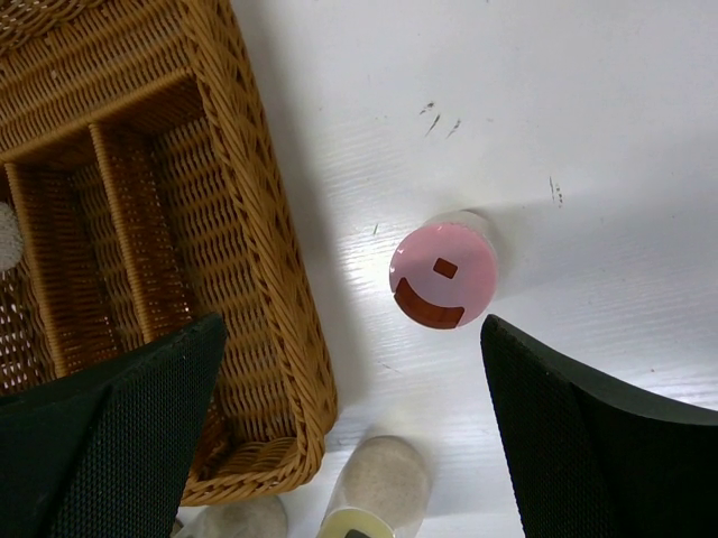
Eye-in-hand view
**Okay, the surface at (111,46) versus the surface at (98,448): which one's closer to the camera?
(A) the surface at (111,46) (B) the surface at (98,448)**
(B)

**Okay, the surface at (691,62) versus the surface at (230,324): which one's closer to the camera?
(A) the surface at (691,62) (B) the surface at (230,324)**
(A)

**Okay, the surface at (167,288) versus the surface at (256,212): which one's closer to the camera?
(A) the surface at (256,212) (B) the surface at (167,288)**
(A)

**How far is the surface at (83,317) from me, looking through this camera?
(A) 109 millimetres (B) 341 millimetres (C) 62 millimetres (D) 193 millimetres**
(B)

